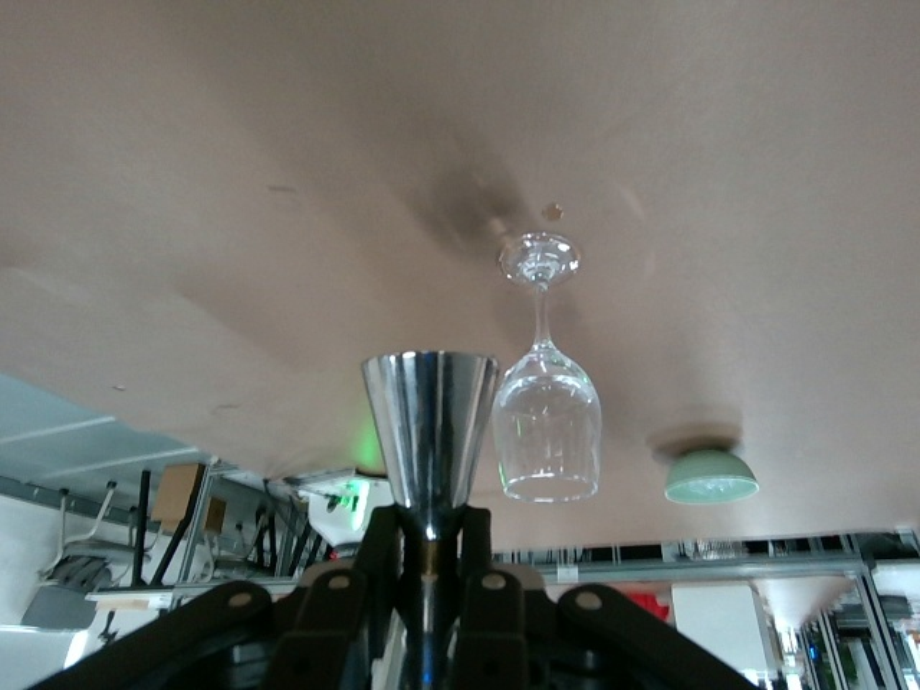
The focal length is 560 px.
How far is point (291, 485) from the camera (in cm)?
104.0
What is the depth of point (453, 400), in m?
0.14
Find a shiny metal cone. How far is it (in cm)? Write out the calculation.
Location: (429, 396)
Edges: (430, 352), (430, 539)
Span in pixels = 539 - 352 = 187 px
Actual span ≈ 4.9 cm
Depth = focal length * actual span / span in pixels = 560 * 4.9 / 187 = 14.7 cm
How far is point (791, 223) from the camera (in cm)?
42.5
